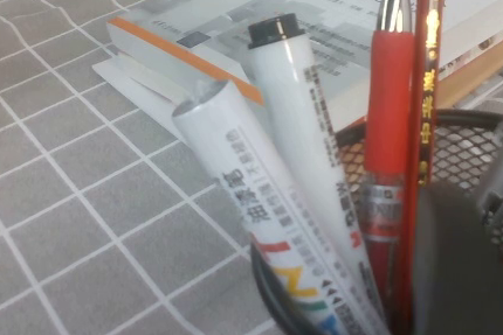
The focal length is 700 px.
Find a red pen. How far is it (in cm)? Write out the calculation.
Location: (385, 160)
Edge pixels: (365, 140), (406, 143)
Span in the image = sqrt((406 - 365)**2 + (143 - 140)**2) = 41 px
Physical span ~ 1.1 cm
Depth = focal length * physical span / span in the image = 700 * 1.1 / 41 = 18.8 cm
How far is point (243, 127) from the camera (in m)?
0.144
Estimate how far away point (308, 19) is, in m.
0.385
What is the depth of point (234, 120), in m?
0.143
